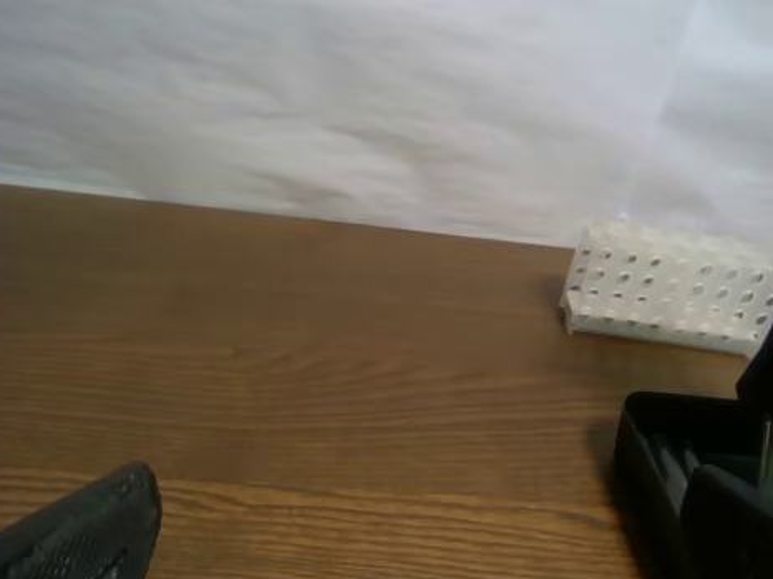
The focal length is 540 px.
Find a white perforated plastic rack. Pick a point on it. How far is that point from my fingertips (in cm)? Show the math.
Where the fingertips would meet: at (418, 498), depth ≈ 9.7 cm
White perforated plastic rack: at (666, 287), depth ≈ 46.6 cm
Forward = object depth − fingertip depth = 46.6 − 9.7 = 36.9 cm
Right of the fingertips ≈ 21.5 cm
Down from the fingertips ≈ -4.7 cm
Straight-line distance = √(forward² + right² + down²) = √(36.9² + 21.5² + (-4.7)²) = 43.0 cm
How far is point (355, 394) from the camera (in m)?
0.376
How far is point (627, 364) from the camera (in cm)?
45.6
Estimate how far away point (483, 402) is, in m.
0.387
